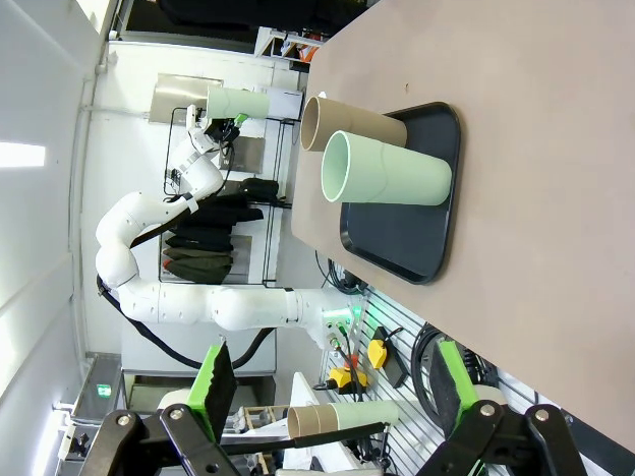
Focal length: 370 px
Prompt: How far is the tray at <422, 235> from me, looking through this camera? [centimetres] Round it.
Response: around 53 cm

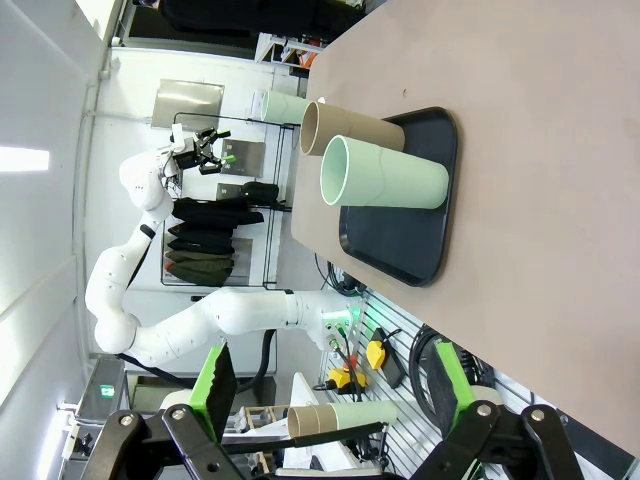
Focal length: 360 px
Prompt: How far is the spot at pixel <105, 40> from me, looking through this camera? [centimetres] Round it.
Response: around 321 cm

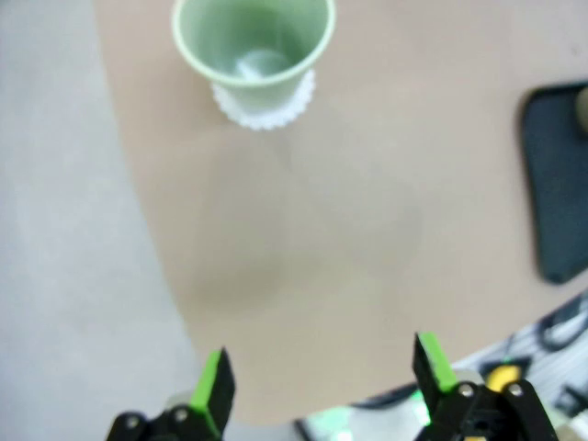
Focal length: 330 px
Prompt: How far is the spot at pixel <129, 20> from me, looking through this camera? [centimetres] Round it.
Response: around 27 cm

